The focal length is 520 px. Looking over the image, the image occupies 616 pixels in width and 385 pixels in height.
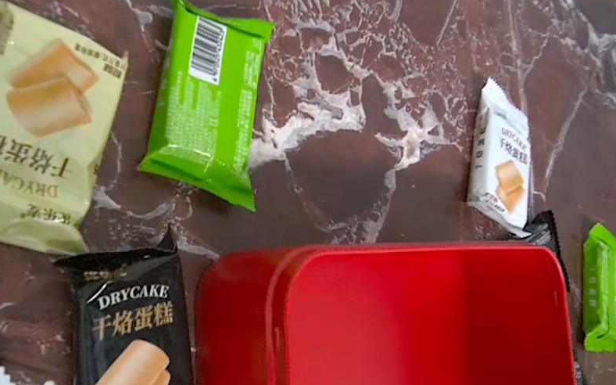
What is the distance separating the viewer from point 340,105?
0.944 ft

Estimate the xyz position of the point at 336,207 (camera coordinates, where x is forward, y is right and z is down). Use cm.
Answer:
(27.6, 1.2, 0.7)

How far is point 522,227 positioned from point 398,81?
125mm

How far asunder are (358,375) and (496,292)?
3.91 inches

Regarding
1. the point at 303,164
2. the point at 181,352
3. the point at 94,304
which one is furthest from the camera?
the point at 303,164

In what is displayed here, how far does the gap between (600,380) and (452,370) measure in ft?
0.62

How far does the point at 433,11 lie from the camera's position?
13.91 inches

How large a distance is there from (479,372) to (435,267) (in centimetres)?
6.3

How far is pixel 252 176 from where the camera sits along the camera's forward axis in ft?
0.80

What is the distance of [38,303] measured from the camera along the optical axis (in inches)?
6.90

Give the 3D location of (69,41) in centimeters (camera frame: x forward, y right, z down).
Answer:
(17.7, -8.6, -5.0)

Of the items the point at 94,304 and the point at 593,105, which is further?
the point at 593,105

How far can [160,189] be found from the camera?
212 mm

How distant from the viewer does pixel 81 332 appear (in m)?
0.17

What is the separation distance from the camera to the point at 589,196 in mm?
463

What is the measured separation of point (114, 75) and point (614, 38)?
1.641 feet

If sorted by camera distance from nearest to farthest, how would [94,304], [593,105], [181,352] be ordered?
[94,304] → [181,352] → [593,105]

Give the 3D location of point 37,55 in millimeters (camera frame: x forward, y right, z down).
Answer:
(169, -94, -44)

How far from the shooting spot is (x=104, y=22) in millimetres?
204

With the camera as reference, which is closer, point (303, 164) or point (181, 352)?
point (181, 352)

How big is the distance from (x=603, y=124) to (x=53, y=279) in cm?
47.2

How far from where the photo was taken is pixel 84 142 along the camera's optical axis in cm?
17.9
